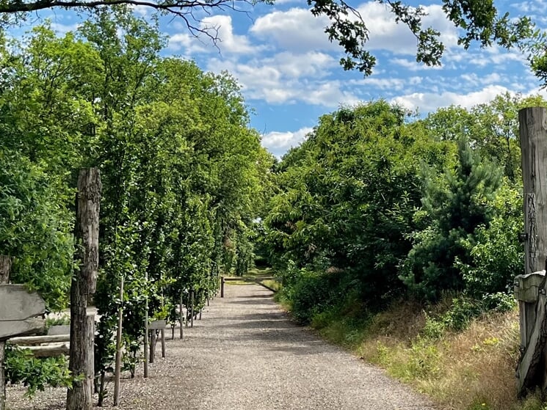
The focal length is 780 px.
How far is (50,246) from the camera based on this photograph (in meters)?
8.76

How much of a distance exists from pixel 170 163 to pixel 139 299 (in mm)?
3205

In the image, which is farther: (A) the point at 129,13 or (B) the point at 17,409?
(A) the point at 129,13

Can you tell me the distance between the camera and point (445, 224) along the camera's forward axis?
17.1 metres

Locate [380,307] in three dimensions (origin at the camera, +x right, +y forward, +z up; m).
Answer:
(2.86, 20.55, -2.71)

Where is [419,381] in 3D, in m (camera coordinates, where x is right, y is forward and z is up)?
(2.32, 12.22, -2.78)

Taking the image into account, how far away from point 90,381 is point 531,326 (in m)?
5.00

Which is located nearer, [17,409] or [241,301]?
[17,409]

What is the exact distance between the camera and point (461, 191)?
1676 cm

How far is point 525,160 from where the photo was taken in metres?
8.64

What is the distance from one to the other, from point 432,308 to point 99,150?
8278 millimetres

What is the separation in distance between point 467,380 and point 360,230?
10.6 meters

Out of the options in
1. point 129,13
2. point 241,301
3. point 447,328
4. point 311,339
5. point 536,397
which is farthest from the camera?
point 241,301

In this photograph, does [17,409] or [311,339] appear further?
[311,339]

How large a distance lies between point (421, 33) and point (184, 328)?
1566cm

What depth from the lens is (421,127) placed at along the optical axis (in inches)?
1550

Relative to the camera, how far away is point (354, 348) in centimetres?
1827

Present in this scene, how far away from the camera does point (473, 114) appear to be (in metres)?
45.4

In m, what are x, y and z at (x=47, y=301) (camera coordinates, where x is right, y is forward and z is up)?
(-2.35, 8.89, -1.01)

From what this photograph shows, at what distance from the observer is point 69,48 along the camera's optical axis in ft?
83.1

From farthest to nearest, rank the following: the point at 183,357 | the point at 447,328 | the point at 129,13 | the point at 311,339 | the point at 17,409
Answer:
the point at 129,13, the point at 311,339, the point at 183,357, the point at 447,328, the point at 17,409

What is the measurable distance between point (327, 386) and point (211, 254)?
1998cm

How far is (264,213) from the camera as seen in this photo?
168 feet
